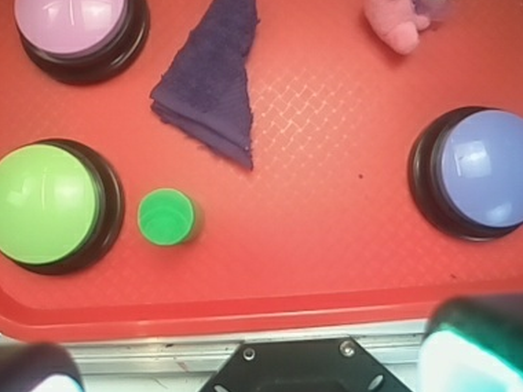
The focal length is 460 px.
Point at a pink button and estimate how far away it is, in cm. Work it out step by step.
Position in the image: (70, 0)
Edge pixels: (15, 3), (124, 3)
Apparent size = 124 - 15 = 109 px
Physical size ≈ 6.9 cm
Depth = focal length · physical size / apparent size = 460 · 6.9 / 109 = 29.1 cm
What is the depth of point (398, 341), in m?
0.28
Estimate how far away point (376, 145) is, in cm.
29.7
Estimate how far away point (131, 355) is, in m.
0.29
